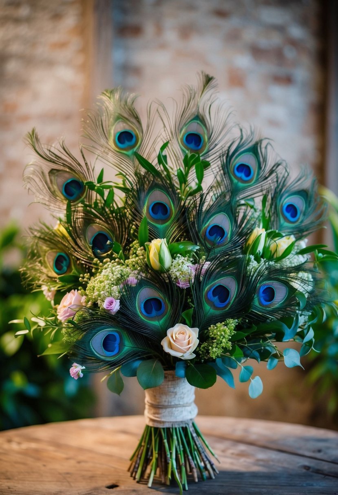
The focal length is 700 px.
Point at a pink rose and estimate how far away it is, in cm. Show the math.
Pixel: (70, 305)
Edges: (58, 318), (80, 293)
Size in pixels = sqrt((80 - 58)^2 + (318 - 293)^2) = 33 px
Physical size ≈ 4.3 cm
Depth = focal length * physical size / size in pixels = 700 * 4.3 / 33 = 91.2 cm
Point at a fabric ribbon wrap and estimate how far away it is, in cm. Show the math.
Pixel: (170, 403)
Edges: (151, 426), (187, 382)
Size in pixels = sqrt((187 - 151)^2 + (426 - 382)^2) = 57 px
Physical size ≈ 7.9 cm
Depth = focal length * physical size / size in pixels = 700 * 7.9 / 57 = 97.0 cm
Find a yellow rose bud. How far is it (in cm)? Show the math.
Pixel: (158, 255)
Edges: (154, 239), (163, 271)
Size in pixels = sqrt((163 - 154)^2 + (271 - 239)^2) = 33 px
Physical size ≈ 4.2 cm
Depth = focal length * physical size / size in pixels = 700 * 4.2 / 33 = 89.1 cm
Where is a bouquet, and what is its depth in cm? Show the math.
Pixel: (175, 263)
Edges: (157, 102), (195, 479)
Size in pixels = sqrt((195 - 157)^2 + (479 - 102)^2) = 379 px
Physical size ≈ 50.5 cm
Depth = focal length * physical size / size in pixels = 700 * 50.5 / 379 = 93.3 cm
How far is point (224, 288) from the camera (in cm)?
87.4
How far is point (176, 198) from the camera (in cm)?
90.5
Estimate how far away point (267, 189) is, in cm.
97.6
